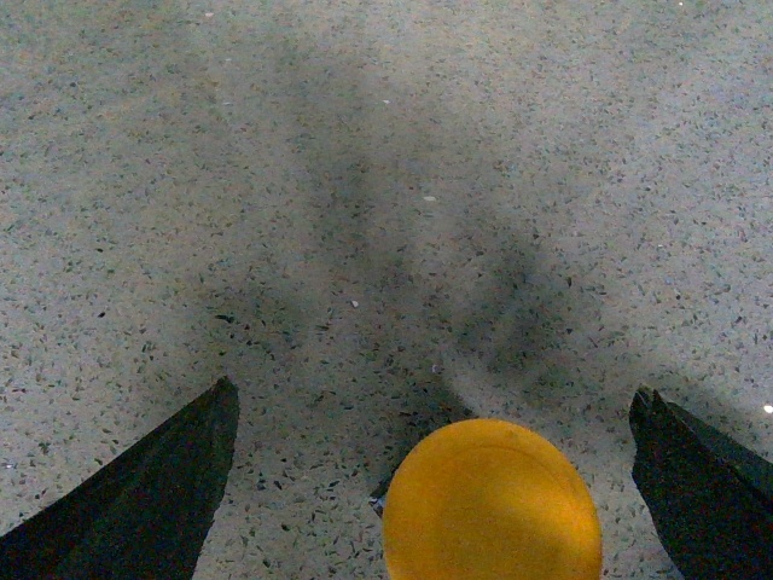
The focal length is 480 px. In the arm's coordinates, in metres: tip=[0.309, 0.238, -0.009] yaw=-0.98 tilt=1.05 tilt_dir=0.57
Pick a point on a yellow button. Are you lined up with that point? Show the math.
Yellow button: pixel (492, 509)
Spot straight below the gripper: (401, 457)
Gap right in the image ≈ 0.007 m
Gap up in the image ≈ -0.024 m
Image right, in the arm's axes = (cos(yaw), sin(yaw)) = (cos(-0.98), sin(-0.98)) = (0.557, -0.830)
Image up, in the arm's axes = (-sin(yaw), cos(yaw)) = (0.830, 0.557)
Move = gap right × image right + gap up × image up = 0.007 × (0.557, -0.830) + (-0.024) × (0.830, 0.557) = (-0.016, -0.019) m
Goal = tip + move = (0.309, 0.238) + (-0.016, -0.019) = (0.293, 0.219) m
Length of the move = √((-0.016)² + (-0.019)²) = 0.025 m
Lined up (within 0.02 m)? 0.025 ≥ 0.02, so no
